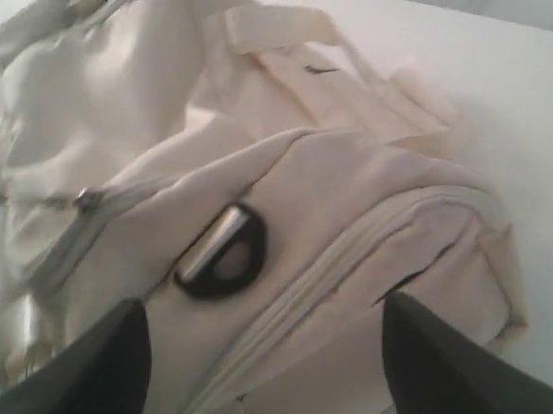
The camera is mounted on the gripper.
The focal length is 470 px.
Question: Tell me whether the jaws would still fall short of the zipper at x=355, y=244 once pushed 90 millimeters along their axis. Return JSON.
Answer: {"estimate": true}

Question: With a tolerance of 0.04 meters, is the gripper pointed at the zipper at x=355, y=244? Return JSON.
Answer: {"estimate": false}

